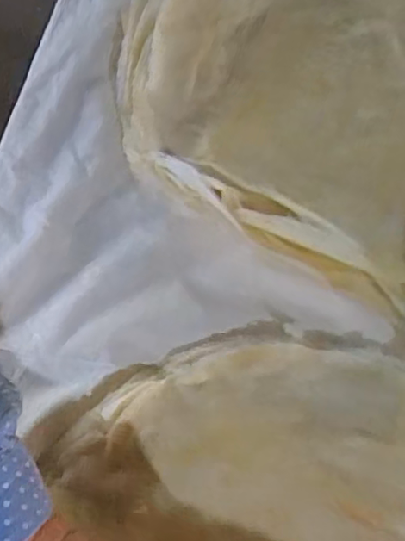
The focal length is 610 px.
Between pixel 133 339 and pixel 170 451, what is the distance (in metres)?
0.085

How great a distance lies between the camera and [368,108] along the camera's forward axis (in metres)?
0.538

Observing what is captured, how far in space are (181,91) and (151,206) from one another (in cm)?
10.7

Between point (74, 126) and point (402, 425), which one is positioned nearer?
point (402, 425)

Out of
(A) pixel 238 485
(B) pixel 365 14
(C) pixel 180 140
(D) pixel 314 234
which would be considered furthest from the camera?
(B) pixel 365 14

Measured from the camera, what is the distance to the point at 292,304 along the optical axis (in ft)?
1.506

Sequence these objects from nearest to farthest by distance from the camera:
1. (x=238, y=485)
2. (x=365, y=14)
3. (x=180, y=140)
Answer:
(x=238, y=485)
(x=180, y=140)
(x=365, y=14)

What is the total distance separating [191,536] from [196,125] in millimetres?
324

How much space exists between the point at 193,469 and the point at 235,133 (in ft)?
0.901

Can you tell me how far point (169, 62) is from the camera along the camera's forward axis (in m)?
0.536

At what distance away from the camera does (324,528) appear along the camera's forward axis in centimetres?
37.8

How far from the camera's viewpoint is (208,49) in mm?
557

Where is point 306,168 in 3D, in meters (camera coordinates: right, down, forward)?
(0.080, -0.078, 0.509)

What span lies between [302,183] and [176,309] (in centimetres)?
14.6

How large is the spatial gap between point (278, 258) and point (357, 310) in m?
0.067

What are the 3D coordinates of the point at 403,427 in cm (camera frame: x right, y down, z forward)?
(12.9, 10.3, 40.1)

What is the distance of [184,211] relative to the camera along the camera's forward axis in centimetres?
48.9

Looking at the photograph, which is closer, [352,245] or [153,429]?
[153,429]

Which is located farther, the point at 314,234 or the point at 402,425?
the point at 314,234

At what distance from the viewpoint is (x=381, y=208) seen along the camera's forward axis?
495mm

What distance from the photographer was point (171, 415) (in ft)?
1.327

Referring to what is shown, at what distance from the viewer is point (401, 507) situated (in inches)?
14.96

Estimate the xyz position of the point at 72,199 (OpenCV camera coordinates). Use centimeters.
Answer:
(-10.4, -5.5, 48.6)
